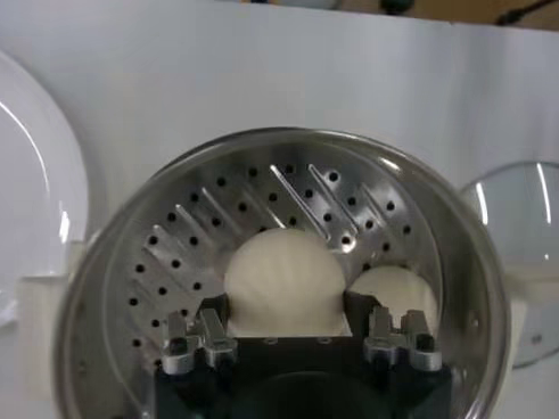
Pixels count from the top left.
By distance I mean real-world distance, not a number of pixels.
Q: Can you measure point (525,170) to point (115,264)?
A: roughly 48.8 cm
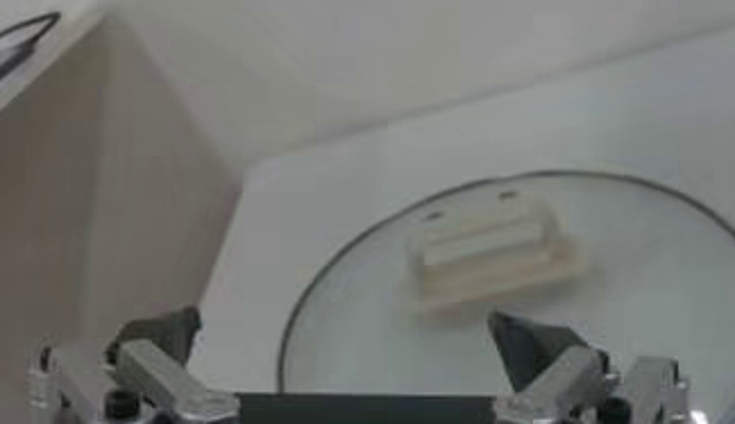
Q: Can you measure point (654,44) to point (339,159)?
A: roughly 30.0 cm
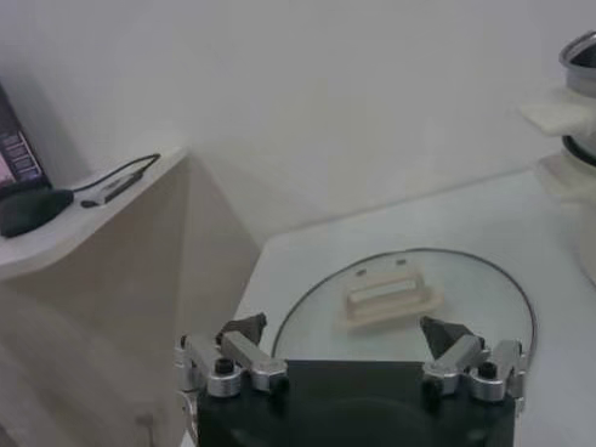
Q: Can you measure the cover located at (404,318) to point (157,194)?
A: roughly 51.6 cm
